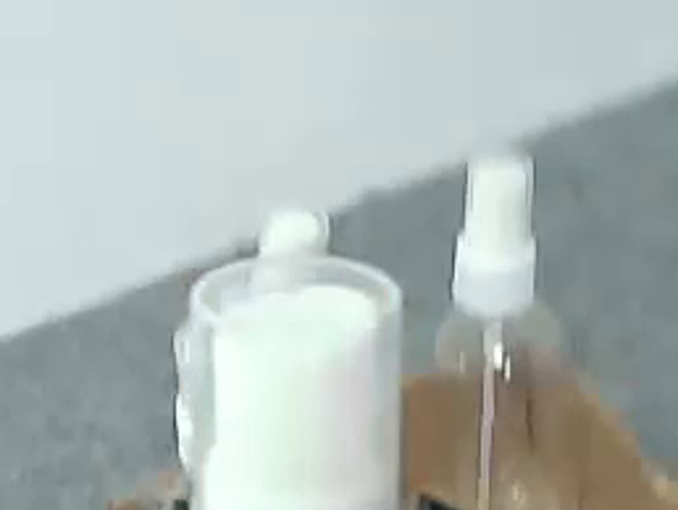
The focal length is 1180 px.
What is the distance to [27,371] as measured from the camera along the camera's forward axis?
50.2 centimetres

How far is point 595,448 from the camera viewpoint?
1.258 ft

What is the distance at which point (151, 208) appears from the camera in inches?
22.48

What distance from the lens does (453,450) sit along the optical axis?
0.405 metres

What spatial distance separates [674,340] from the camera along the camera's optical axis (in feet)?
1.561

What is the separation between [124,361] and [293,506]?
0.399 metres

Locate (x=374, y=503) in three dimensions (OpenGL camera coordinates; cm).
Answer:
(0.3, -2.3, -11.0)

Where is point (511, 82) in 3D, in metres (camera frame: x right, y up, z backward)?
(0.087, 0.086, -0.604)

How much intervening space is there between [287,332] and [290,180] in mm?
488

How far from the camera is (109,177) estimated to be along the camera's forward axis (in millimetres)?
554

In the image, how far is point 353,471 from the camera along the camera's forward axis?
0.107 metres

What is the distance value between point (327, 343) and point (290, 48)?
462 mm

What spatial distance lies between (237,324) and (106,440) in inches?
14.49

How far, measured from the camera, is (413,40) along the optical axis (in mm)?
571

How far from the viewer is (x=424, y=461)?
15.92 inches

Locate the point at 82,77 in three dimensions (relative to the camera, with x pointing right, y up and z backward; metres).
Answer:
(-0.112, 0.077, -0.525)

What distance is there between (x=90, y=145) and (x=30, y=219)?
4.5 cm
